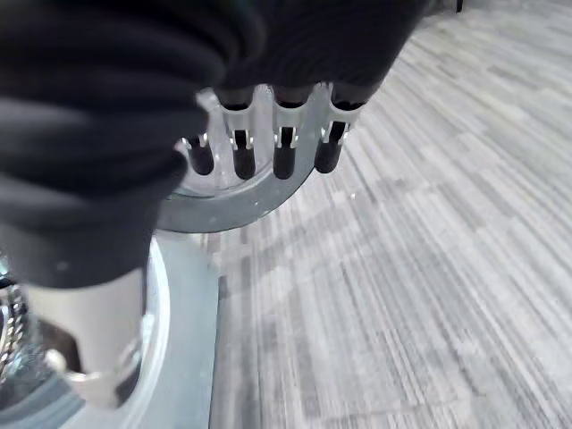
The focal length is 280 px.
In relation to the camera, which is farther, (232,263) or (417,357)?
(232,263)

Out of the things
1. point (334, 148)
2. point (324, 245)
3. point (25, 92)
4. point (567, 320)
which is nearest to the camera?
point (25, 92)

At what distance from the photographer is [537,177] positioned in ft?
1.925

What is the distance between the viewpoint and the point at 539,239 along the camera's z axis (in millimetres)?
500

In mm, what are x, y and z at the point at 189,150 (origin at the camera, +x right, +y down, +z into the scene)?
(-51, -45, 158)

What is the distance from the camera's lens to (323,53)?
0.072m

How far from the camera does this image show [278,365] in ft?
1.666

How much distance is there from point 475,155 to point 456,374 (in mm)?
530

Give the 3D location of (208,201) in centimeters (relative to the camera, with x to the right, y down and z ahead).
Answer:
(-7.6, -3.1, 29.9)

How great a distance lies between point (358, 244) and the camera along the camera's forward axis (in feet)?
2.039

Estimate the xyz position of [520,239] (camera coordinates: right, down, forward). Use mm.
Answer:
(439, 17, 511)

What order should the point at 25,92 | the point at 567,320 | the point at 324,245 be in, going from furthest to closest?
the point at 324,245 → the point at 567,320 → the point at 25,92

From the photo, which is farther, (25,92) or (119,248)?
(119,248)

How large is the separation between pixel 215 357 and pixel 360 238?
398 millimetres

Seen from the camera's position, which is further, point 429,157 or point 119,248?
point 429,157

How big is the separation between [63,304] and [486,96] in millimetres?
1103

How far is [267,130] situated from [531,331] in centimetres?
48.1

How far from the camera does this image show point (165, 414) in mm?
405

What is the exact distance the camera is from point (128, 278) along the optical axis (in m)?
0.074

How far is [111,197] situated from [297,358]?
0.508 meters

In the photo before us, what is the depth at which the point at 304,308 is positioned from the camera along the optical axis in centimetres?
56.3

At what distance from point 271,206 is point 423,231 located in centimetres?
42.1

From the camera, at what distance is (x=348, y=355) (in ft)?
1.568
